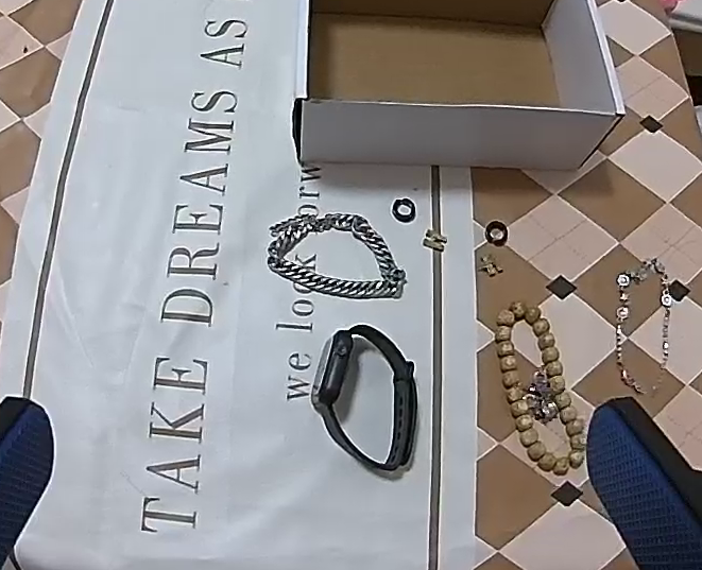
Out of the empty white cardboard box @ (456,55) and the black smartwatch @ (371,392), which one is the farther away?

The empty white cardboard box is the more distant one.

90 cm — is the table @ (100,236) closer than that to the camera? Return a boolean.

true

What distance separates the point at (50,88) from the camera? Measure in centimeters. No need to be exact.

About 38 cm from the camera.

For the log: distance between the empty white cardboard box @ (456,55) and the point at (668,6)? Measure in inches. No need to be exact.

Best guess: 19 in.

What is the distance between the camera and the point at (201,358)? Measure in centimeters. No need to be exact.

About 34 cm.

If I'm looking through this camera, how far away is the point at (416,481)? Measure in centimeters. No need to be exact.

The point at (416,481) sits about 33 cm away.

